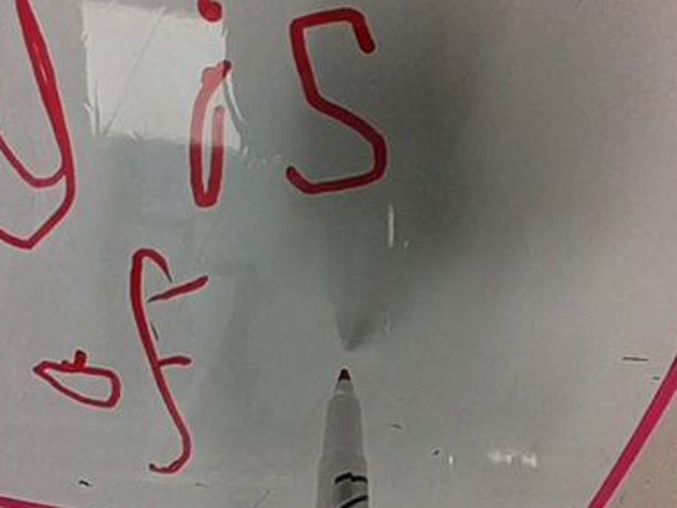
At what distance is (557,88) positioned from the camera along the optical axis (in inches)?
4.98

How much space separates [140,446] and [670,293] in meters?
0.167

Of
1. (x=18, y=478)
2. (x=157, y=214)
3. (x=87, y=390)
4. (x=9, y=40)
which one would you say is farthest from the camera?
(x=18, y=478)

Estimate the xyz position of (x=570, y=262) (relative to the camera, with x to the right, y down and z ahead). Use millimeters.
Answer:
(59, 2, 150)

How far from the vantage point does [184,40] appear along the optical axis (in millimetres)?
121

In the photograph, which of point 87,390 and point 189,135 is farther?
point 87,390

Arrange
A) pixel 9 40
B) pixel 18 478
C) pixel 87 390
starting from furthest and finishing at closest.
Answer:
pixel 18 478, pixel 87 390, pixel 9 40

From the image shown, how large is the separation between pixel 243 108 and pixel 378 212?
1.53 inches

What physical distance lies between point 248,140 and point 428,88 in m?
0.040

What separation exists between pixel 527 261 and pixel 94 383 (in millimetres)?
126

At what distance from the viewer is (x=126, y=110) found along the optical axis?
0.128 metres

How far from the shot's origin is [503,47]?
0.122 meters

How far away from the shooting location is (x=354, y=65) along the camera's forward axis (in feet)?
0.408

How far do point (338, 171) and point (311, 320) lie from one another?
42 mm

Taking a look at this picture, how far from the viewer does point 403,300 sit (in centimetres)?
15.6

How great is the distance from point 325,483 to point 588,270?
0.087 metres

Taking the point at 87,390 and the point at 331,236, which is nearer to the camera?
the point at 331,236

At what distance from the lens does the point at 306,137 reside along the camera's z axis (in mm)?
133

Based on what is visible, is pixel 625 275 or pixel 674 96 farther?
pixel 625 275

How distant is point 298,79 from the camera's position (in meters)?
0.126

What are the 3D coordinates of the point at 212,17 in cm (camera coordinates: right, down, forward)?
(-2.6, -4.8, 11.8)

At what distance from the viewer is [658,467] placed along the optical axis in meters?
0.242

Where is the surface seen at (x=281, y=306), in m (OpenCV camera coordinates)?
(-0.015, 0.013, 0.156)
